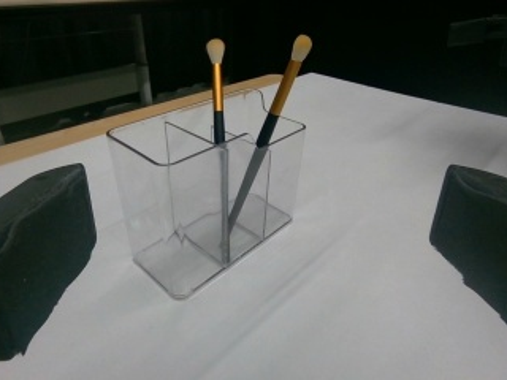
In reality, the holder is 0.130 m wide.
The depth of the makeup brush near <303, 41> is 0.197 m.
